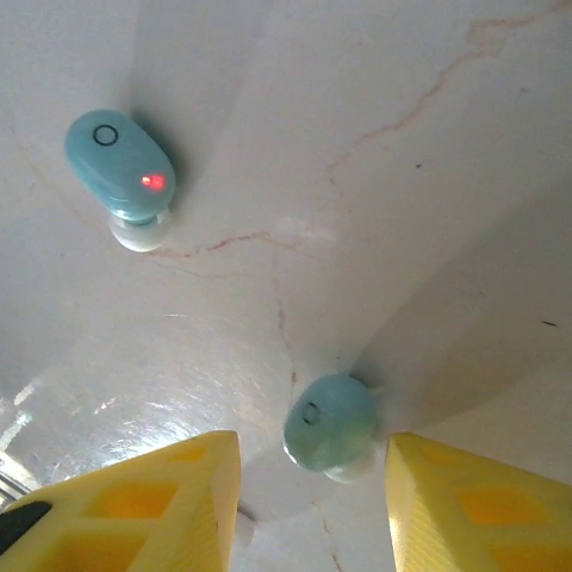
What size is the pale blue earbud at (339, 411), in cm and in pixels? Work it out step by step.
True size ≈ 2.0 cm
Endpoints: (310, 469), (356, 378)
Size in the image = sqrt((356 - 310)^2 + (469 - 378)^2) = 102 px
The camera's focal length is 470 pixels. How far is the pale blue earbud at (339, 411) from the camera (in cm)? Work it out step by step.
Depth = focal length * true size / size in the image = 470 * 2.0 / 102 = 9.2 cm
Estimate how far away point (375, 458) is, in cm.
10.7
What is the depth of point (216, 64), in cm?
7.5
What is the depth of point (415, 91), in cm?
6.3
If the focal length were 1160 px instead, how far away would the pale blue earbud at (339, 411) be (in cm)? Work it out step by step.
Depth = focal length * true size / size in the image = 1160 * 2.0 / 102 = 22.7 cm
